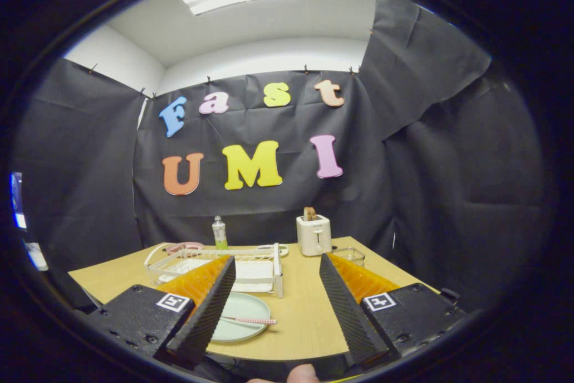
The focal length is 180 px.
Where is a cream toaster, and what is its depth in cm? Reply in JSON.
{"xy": [313, 234], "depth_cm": 67.4}
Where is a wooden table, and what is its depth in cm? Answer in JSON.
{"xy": [302, 310], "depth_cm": 28.6}
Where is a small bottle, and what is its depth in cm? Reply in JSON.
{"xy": [220, 233], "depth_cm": 75.0}
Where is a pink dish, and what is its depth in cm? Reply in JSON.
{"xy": [187, 245], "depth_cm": 82.3}
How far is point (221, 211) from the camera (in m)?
0.994
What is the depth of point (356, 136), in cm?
105.7
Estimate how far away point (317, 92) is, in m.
1.097
